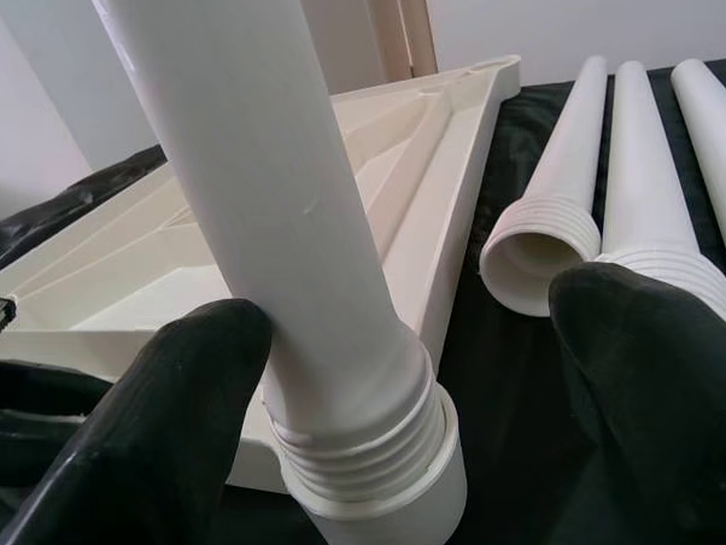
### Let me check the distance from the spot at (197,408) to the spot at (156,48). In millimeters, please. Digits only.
56

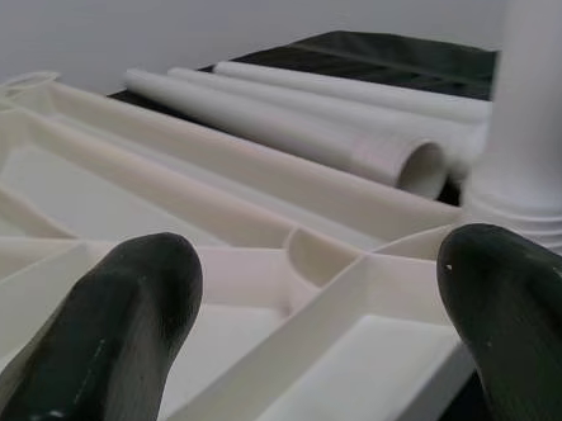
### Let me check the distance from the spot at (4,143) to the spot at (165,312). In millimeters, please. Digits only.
366

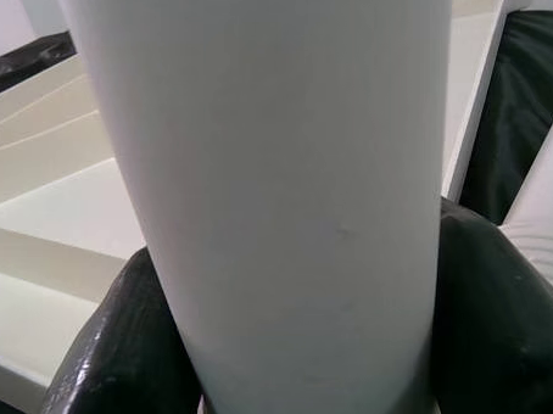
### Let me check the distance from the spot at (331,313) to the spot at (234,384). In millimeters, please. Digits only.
17

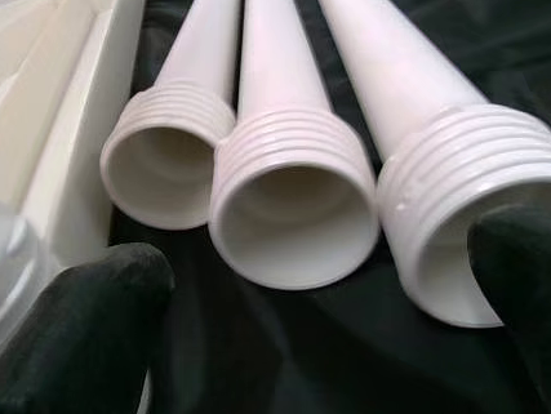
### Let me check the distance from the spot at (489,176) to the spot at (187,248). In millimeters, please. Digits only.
112

